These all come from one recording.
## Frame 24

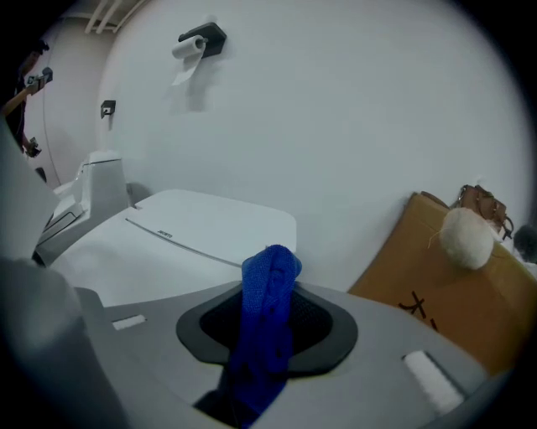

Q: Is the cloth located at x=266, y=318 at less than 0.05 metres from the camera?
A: No.
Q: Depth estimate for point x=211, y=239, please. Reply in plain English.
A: The z-distance from the camera to point x=211, y=239 is 0.196 metres.
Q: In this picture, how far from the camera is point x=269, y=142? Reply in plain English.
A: The estimated depth of point x=269, y=142 from the camera is 0.360 metres.
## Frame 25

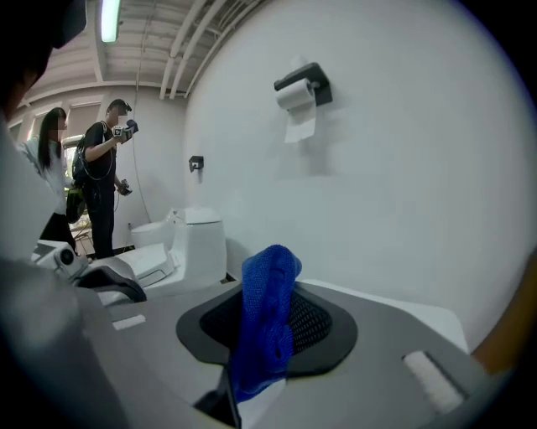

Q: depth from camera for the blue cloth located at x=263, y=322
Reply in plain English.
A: The distance between the lens and the blue cloth located at x=263, y=322 is 0.074 metres.
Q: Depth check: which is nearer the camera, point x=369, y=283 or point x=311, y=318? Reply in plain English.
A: Out of point x=369, y=283 and point x=311, y=318, closest to the camera is point x=311, y=318.
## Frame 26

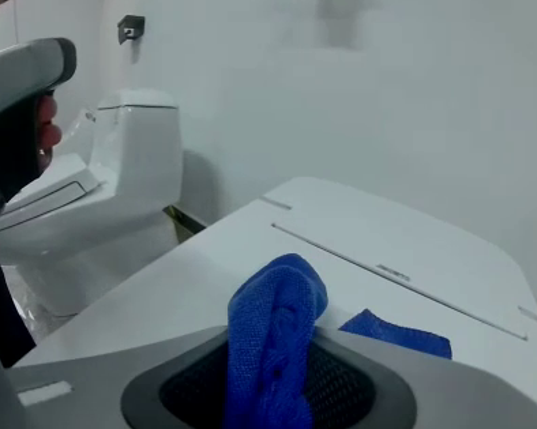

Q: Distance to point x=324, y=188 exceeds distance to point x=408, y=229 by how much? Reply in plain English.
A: The offset in depth of point x=324, y=188 relative to point x=408, y=229 is 0.084 metres.
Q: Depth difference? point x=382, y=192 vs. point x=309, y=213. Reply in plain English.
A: The depth gap between point x=309, y=213 and the farther point x=382, y=192 is 0.173 metres.
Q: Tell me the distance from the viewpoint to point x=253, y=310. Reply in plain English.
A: Measured from the camera, point x=253, y=310 is 0.084 metres away.
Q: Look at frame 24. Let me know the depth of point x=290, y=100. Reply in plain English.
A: The range from the camera to point x=290, y=100 is 0.291 metres.
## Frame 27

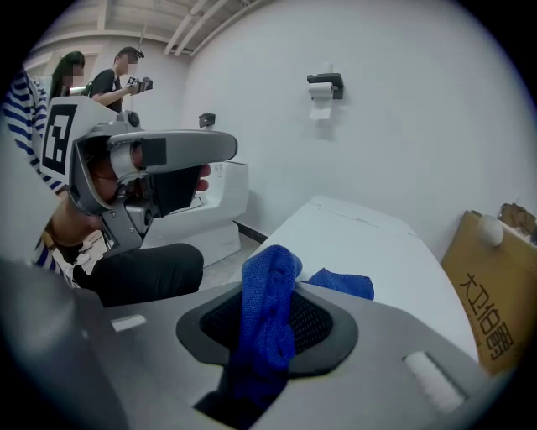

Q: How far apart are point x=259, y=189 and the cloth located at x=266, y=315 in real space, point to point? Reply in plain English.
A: The distance from point x=259, y=189 to the cloth located at x=266, y=315 is 0.897 metres.
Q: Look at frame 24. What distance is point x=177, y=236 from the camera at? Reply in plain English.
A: Seen from the camera, point x=177, y=236 lies at a depth of 0.183 metres.
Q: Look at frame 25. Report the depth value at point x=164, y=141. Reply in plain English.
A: The estimated depth of point x=164, y=141 from the camera is 1.552 metres.
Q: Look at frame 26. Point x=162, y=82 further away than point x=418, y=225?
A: Yes.
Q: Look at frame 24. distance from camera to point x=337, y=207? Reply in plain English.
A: Point x=337, y=207 is at a depth of 0.388 metres.
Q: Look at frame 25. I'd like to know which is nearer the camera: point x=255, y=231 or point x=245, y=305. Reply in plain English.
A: Of point x=255, y=231 and point x=245, y=305, nearest the camera position is point x=245, y=305.
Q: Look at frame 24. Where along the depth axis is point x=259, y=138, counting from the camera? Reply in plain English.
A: Measured from the camera, point x=259, y=138 is 0.360 metres away.
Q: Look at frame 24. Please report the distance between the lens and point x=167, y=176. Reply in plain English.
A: As far as I can tell, point x=167, y=176 is 0.518 metres from the camera.
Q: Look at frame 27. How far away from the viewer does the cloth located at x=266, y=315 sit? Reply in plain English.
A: The cloth located at x=266, y=315 lies at roughly 0.075 metres from the camera.
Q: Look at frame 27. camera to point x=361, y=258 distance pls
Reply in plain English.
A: Looking through the camera, point x=361, y=258 is about 0.188 metres away.
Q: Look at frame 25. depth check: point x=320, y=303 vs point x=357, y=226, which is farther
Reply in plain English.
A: Ranking point x=320, y=303 and point x=357, y=226 by depth, the farther comes out as point x=357, y=226.
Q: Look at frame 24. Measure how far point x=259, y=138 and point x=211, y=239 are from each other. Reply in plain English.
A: The real-world distance between point x=259, y=138 and point x=211, y=239 is approximately 0.333 metres.
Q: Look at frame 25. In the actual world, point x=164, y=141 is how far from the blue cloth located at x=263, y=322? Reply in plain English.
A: The blue cloth located at x=263, y=322 lies at a distance from point x=164, y=141 of about 2.599 metres.
